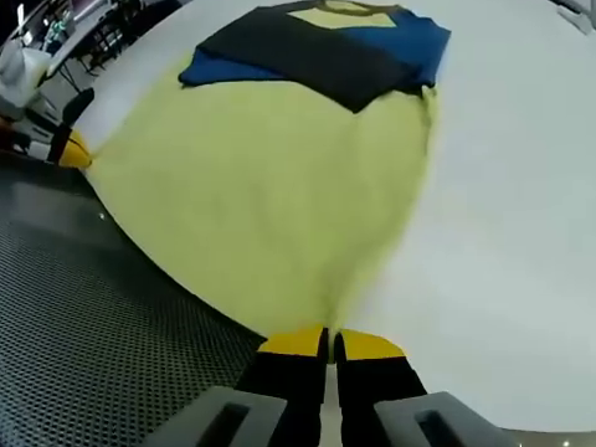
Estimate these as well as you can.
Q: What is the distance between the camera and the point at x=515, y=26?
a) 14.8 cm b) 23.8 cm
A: b
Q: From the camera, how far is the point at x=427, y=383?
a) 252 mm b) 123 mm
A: b
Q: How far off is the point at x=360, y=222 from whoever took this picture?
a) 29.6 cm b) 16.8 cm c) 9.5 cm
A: b
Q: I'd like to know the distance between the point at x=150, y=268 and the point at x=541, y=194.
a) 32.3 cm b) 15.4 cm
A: a
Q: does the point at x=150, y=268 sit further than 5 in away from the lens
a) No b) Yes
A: b
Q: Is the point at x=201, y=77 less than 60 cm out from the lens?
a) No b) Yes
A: b
